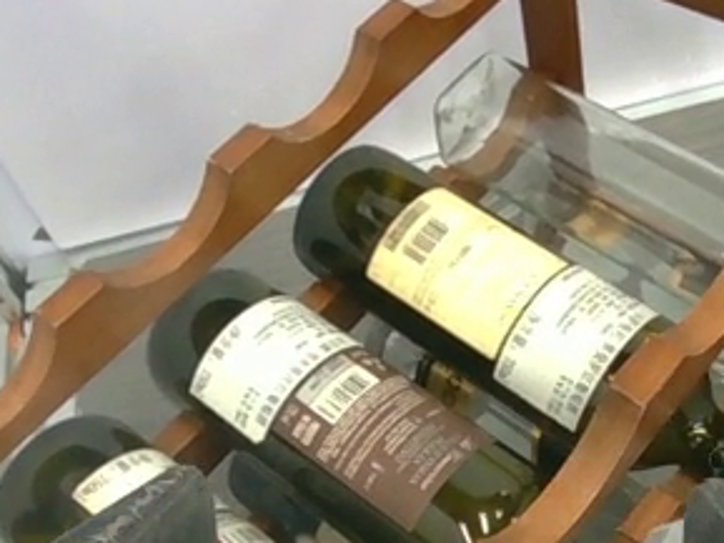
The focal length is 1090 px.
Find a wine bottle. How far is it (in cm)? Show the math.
Location: (394, 466)
Endpoints: (288, 482), (382, 365)
Span in the image = √((382 − 288)² + (482 − 365)²) = 150 px
Physical span ≈ 6.4 cm
Depth = focal length × physical span / span in the image = 1090 × 6.4 / 150 = 46.5 cm
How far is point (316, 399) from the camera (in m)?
0.457
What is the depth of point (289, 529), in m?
0.506
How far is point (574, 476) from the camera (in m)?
0.366
